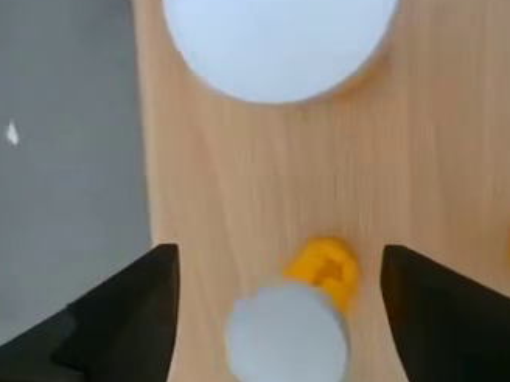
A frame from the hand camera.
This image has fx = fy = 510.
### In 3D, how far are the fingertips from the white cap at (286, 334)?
about 1.5 cm

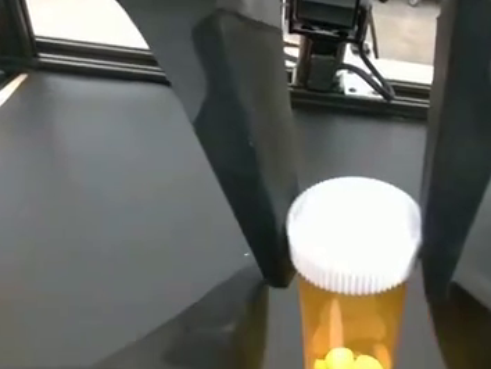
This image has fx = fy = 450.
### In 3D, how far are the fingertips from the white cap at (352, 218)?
about 2.8 cm

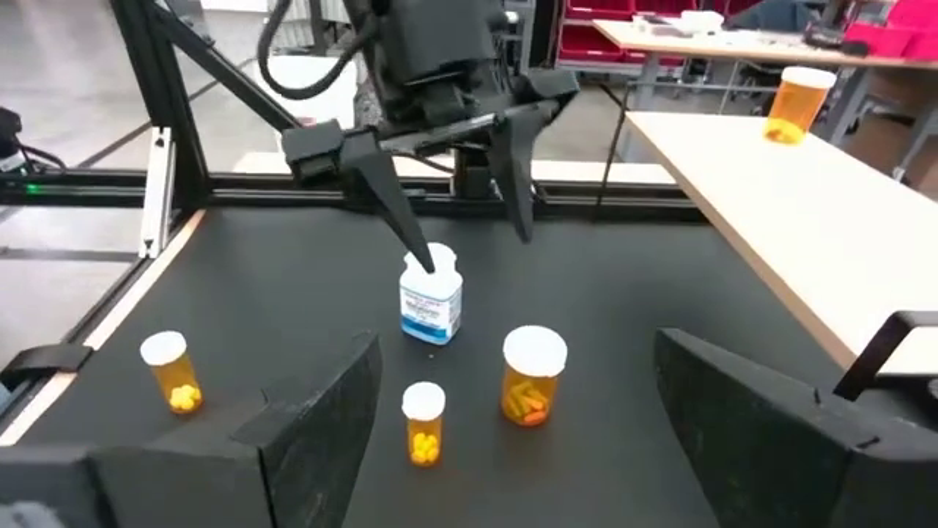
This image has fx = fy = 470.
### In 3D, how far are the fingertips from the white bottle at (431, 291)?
about 29.2 cm

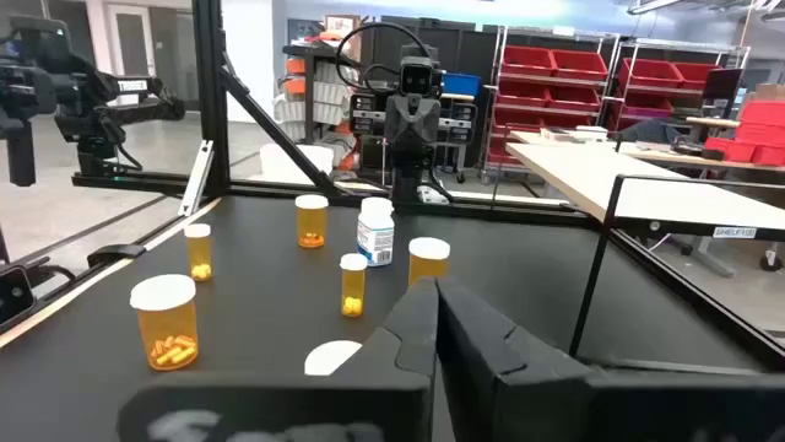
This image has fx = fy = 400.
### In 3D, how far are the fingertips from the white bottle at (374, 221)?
about 40.5 cm

